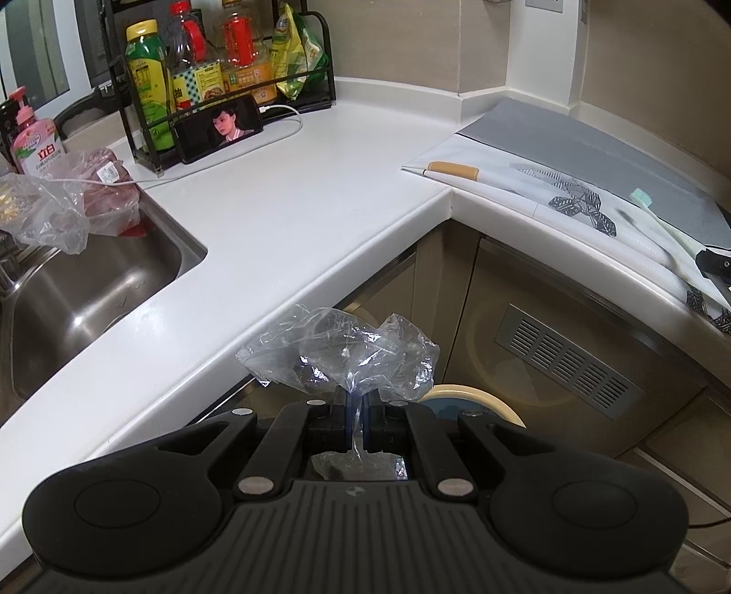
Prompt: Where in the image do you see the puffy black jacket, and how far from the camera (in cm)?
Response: Not in frame

Prompt: I need to know: is the spot at column 133, row 395 over 10cm from the camera? Answer yes or no.
Response: Yes

Prompt: Is there a phone in this image? Answer yes or no.
Response: Yes

Prompt: Find a steel sink. Give the pixel, then the depth in cm.
Response: column 82, row 292, 48.6cm

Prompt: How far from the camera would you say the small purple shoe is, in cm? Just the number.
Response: Not visible

